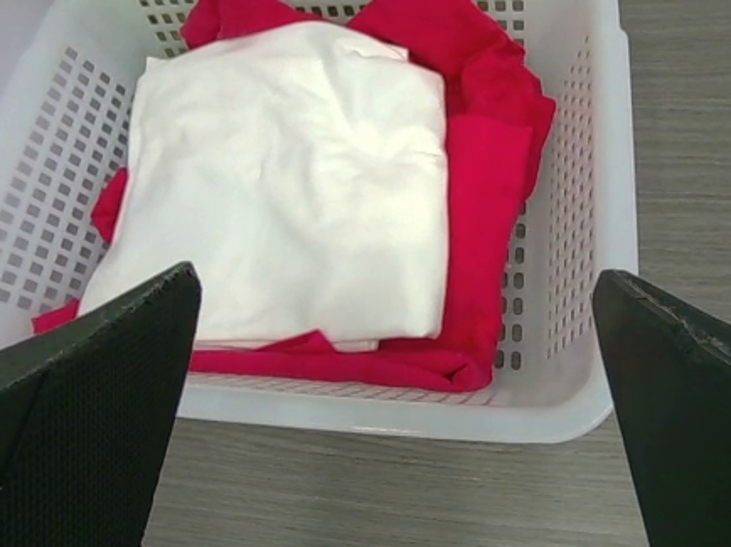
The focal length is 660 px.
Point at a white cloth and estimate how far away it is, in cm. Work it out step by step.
Location: (287, 155)
Endpoints: (263, 343), (270, 30)
Apparent size = sqrt((270 - 263)**2 + (343 - 30)**2) = 313 px
Real size ~ 18.3 cm
Distance from the camera = focal length * real size / apparent size = 660 * 18.3 / 313 = 38.6 cm
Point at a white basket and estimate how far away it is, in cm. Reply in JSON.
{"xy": [21, 248], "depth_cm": 37.8}
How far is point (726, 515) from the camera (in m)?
0.092
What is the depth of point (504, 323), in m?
0.378
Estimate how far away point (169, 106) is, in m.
0.418
